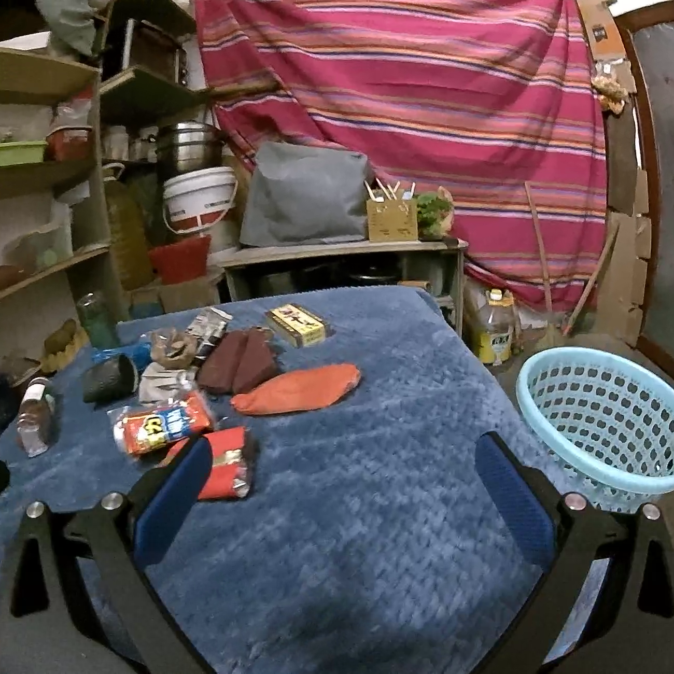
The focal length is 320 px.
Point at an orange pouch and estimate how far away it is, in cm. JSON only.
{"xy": [297, 397], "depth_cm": 32.0}
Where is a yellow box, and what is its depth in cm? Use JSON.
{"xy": [297, 324], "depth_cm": 47.0}
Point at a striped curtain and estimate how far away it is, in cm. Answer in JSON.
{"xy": [419, 104], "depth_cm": 100.8}
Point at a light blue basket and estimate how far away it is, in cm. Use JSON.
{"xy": [611, 420], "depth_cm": 32.5}
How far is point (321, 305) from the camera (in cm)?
57.3
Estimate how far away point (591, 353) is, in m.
0.333
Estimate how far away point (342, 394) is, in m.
0.330
